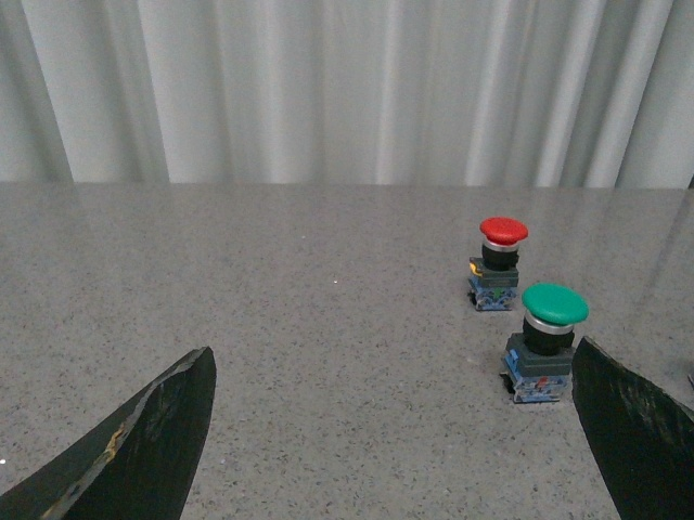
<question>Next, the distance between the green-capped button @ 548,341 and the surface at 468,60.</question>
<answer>About 0.466 metres.</answer>
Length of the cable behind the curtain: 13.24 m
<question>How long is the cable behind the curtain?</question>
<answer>13.24 m</answer>
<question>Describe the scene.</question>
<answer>Two push buttons, one with a red cap and one with a green cap, stand on a speckled grey surface toward the right. Pale curtains hang across the background. Two dark gripper fingers reach in from the lower left and right.</answer>
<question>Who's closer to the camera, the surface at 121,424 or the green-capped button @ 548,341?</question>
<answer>The surface at 121,424 is nearer.</answer>
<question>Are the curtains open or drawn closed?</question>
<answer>Drawn closed</answer>
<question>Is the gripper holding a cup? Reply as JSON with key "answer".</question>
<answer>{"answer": "no"}</answer>
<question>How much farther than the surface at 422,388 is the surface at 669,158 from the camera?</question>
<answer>The surface at 669,158 is 0.330 metres farther back.</answer>
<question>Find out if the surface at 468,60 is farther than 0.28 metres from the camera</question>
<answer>Yes</answer>
